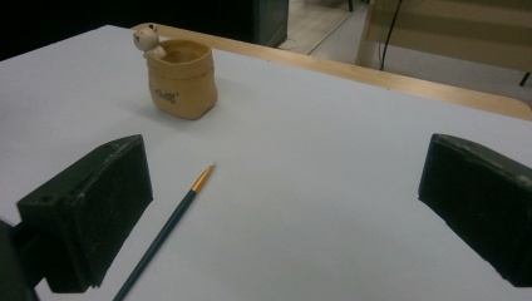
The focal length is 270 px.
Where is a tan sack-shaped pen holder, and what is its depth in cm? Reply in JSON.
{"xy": [183, 92], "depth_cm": 31.6}
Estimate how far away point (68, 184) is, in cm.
5.7
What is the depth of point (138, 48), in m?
0.299
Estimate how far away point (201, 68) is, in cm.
30.8
